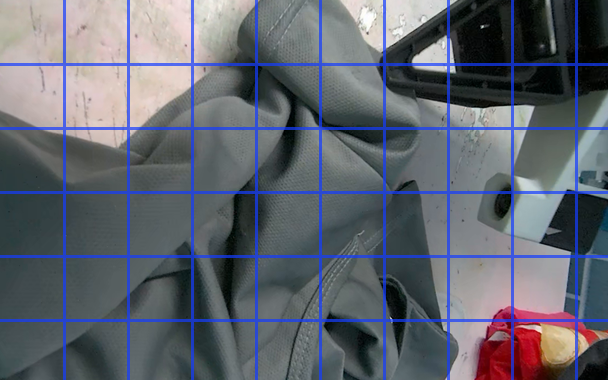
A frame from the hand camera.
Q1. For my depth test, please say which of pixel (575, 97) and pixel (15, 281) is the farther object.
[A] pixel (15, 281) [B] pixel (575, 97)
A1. B

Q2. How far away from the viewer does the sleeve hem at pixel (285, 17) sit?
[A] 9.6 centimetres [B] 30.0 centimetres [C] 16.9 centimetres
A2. C

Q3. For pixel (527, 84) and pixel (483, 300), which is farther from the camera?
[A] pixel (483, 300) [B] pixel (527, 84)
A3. A

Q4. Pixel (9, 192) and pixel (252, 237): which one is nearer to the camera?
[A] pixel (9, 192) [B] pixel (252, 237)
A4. A

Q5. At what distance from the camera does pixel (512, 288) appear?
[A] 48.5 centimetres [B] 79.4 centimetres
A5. A

